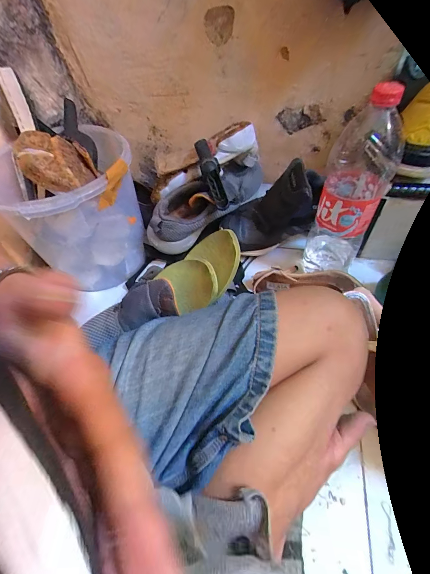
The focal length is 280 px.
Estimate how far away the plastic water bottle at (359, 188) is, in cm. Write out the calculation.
Edges: (399, 82), (308, 272)
Actual size across the view ≈ 33.3 cm
Size in the image = √((399 - 308)² + (272 - 82)²) = 211 px
Distance from the camera = focal length × actual size / size in the image = 280 × 33.3 / 211 = 44.2 cm
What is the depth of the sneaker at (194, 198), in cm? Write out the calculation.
Edges: (254, 126), (149, 244)
Actual size across the view ≈ 32.3 cm
Size in the image = √((254 - 149)² + (244 - 126)²) = 158 px
Distance from the camera = focal length × actual size / size in the image = 280 × 32.3 / 158 = 57.2 cm
